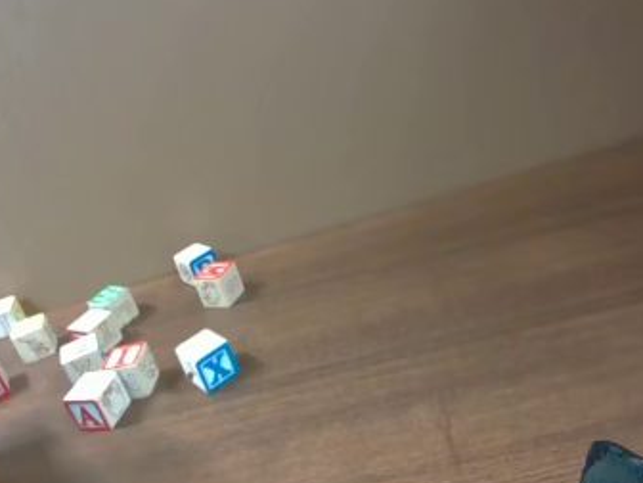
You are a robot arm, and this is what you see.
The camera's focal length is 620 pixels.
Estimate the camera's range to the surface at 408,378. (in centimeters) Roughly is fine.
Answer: 40 centimeters
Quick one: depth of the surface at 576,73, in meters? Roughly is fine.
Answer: 0.61 meters
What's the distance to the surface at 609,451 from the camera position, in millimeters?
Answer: 91 millimeters
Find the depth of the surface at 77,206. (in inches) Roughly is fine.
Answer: 24 inches
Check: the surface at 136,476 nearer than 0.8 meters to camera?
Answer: yes
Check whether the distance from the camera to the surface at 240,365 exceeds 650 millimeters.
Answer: no
